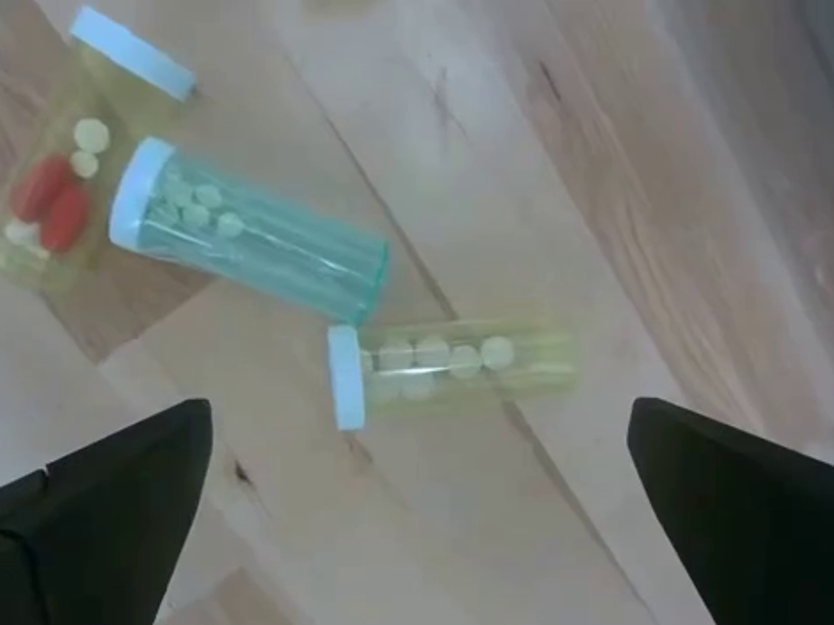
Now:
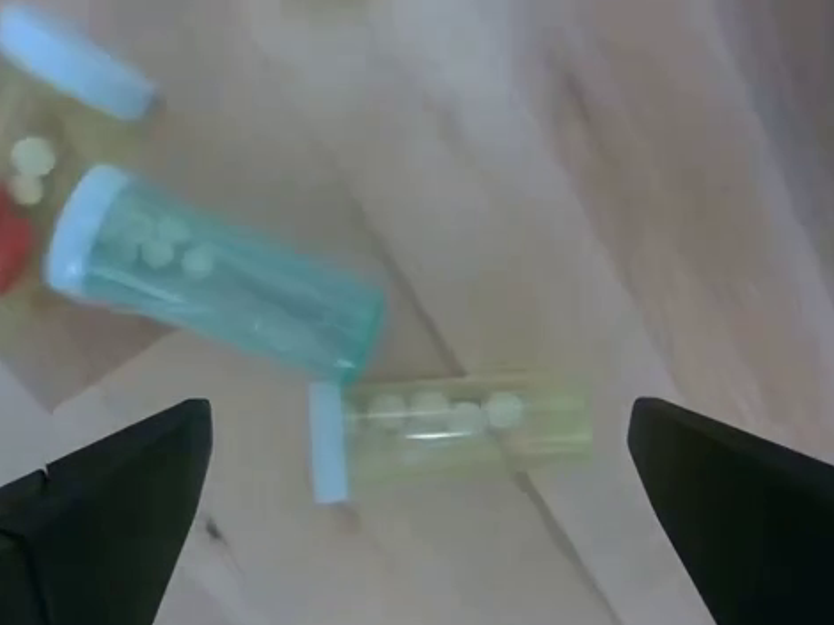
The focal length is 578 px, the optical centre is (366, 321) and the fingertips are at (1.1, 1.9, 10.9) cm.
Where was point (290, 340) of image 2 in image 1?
[310, 286]
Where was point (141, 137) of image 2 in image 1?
[182, 119]
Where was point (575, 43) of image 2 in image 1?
[544, 37]
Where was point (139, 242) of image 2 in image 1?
[181, 206]
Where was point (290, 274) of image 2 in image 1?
[310, 230]
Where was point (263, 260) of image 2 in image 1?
[287, 219]
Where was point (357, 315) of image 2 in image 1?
[366, 264]
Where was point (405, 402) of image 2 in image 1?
[411, 345]
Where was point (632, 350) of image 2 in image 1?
[605, 294]
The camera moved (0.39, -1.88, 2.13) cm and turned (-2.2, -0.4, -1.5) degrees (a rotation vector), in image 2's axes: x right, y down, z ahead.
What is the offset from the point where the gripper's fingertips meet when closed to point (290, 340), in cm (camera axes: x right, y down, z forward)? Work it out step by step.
Same point in image 1: (310, 286)
Lens distortion: small
With the camera's turn undone = (310, 286) rotated by (2.2, 0.4, 1.5) degrees = (315, 262)
Shift in y = 262 - 340 = -78 px
Pixels from centre = 262 - 321 = -59 px
Depth = (focal length * move down - pixels from centre * move ahead) / shift = (578 * (-1.88) - (-59) * 2.13) / (-78) = (-1086.64 - (-125.67)) / (-78) = -960.97 / (-78) = 12.3 cm
Right of the camera = (x - centre x) * depth / focal length = (290 - 366) * 12.3 / 578 = -1.6 cm
Down from the camera = (y - centre y) * depth / focal length = (340 - 321) * 12.3 / 578 = 0.4 cm
From the fingertips = (right, down, depth) - fingertips = (-1.6, 0.4, 12.3) - (1.1, 1.9, 10.9) = (-2.7, -1.5, 1.4) cm
Between the fingers? no
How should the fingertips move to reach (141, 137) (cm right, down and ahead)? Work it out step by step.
Same point in image 1: (182, 119)
Lens distortion: small
With the camera's turn undone = (182, 119) rotated by (2.2, 0.4, 1.5) degrees = (190, 89)
Shift in x = 190 - 141 = 49 px
Pixels from centre = 190 - 366 = -176 px
Depth = (focal length * move right - pixels from centre * move ahead) / shift = (578 * 0.39 - (-176) * 2.13) / 49 = (225.42 - (-374.88)) / 49 = 600.3 / 49 = 12.3 cm
Right of the camera = (x - centre x) * depth / focal length = (141 - 366) * 12.3 / 578 = -4.8 cm
Down from the camera = (y - centre y) * depth / focal length = (137 - 321) * 12.3 / 578 = -3.9 cm
From the fingertips = (right, down, depth) - fingertips = (-4.8, -3.9, 12.3) - (1.1, 1.9, 10.9) = (-5.9, -5.8, 1.4) cm
Between the fingers? no
